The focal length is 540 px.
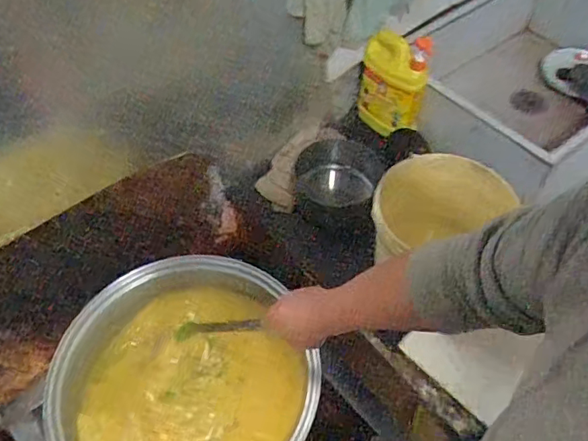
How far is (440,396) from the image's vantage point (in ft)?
3.033

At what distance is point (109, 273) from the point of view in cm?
111.4

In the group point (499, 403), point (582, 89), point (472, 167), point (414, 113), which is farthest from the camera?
point (582, 89)

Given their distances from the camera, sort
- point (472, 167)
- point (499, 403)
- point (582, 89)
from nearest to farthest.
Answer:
point (499, 403) → point (472, 167) → point (582, 89)

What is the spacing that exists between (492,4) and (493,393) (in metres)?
1.096

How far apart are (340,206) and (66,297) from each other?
24.34 inches

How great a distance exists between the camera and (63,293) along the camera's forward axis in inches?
43.21

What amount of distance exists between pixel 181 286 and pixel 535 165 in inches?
29.09

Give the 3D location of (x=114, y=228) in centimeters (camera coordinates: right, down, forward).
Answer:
(-34.8, 1.5, 104.5)

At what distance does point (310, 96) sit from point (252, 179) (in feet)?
0.752

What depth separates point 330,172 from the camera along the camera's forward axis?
1257 mm

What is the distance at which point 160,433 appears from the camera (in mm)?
941

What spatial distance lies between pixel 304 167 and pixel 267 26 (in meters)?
0.345

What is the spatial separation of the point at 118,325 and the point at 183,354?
0.158m

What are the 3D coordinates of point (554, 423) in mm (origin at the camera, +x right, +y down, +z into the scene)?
(142, 111, 295)

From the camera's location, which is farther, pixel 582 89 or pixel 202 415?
pixel 582 89

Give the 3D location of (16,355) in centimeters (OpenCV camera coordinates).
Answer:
(-57.2, 27.9, 111.1)

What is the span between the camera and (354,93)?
1265 mm

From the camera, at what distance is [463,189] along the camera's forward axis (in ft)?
3.432

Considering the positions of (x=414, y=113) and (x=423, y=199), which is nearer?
(x=423, y=199)

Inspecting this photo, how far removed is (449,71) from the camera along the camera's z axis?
146.4 cm

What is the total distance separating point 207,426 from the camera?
936mm

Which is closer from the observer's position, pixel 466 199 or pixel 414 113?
pixel 466 199
